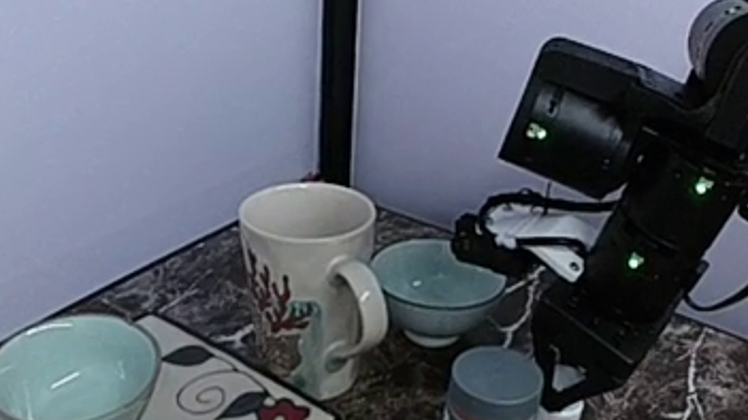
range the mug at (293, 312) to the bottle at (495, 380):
15.7 cm
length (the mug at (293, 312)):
15.3 cm
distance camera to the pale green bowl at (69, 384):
46.2 cm
